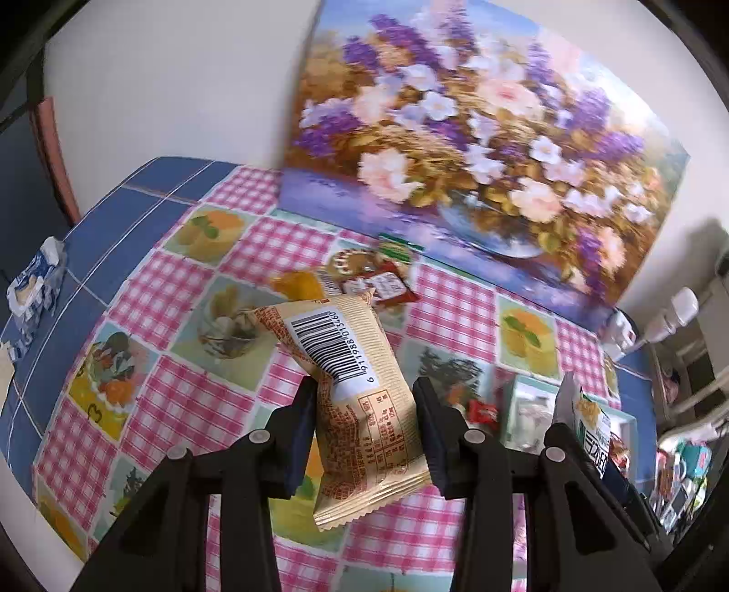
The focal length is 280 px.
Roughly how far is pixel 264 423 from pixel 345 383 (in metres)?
0.188

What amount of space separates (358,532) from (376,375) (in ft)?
0.660

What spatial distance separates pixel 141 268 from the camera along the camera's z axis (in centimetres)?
30.4

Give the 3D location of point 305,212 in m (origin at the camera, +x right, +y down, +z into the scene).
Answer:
(-0.088, -0.153, 0.402)

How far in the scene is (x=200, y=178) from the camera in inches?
17.20

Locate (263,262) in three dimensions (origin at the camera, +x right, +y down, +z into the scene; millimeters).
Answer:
(-131, -65, 345)

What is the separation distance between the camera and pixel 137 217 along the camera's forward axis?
35.8 cm

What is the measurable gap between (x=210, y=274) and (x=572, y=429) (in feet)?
1.324

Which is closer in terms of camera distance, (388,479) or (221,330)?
(388,479)

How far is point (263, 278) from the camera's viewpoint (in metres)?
0.331

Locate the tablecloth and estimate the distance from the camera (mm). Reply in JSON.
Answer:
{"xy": [292, 237], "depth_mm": 378}

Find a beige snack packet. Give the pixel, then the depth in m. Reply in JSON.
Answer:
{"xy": [360, 392], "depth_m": 0.093}

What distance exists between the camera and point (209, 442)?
21.5 centimetres

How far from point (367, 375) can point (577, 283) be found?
0.429m

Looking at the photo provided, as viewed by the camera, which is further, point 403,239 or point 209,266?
point 403,239

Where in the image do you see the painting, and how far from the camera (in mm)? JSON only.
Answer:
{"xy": [479, 137], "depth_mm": 278}

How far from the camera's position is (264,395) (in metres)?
0.255

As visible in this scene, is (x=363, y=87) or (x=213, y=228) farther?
(x=213, y=228)

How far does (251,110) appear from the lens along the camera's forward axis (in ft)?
1.291

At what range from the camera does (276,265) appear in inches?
13.61
